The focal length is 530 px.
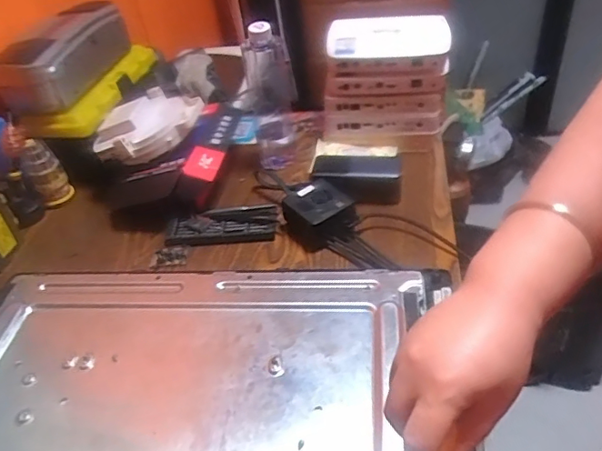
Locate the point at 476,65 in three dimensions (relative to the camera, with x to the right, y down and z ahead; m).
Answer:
(0.587, -0.538, 1.778)

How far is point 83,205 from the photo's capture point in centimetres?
77.1

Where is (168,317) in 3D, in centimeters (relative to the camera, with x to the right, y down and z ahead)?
(-15.0, 10.5, 60.3)

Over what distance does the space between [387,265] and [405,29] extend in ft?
1.220

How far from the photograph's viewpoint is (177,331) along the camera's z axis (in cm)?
58.7

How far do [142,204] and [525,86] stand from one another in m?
1.595

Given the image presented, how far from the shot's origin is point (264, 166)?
2.745 ft

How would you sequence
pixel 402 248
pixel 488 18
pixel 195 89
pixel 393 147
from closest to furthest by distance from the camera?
pixel 402 248 < pixel 393 147 < pixel 195 89 < pixel 488 18

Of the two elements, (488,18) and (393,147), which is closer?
(393,147)

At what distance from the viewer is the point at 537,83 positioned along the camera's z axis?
1868 mm

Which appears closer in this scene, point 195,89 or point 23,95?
point 23,95

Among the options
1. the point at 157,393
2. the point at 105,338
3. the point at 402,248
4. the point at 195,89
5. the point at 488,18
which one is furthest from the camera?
the point at 488,18

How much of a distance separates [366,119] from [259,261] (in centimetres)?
28.9

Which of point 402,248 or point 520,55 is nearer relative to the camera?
point 402,248

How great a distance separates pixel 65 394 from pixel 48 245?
0.809 ft

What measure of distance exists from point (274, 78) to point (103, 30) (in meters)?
0.445

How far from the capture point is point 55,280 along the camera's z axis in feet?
2.160

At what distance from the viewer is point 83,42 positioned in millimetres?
751

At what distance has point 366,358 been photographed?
549 millimetres

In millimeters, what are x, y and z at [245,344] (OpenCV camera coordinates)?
(-60, 127, 567)

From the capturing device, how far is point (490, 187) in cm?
180.2

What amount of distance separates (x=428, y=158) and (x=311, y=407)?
0.461 metres

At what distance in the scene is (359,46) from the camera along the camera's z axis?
31.08 inches
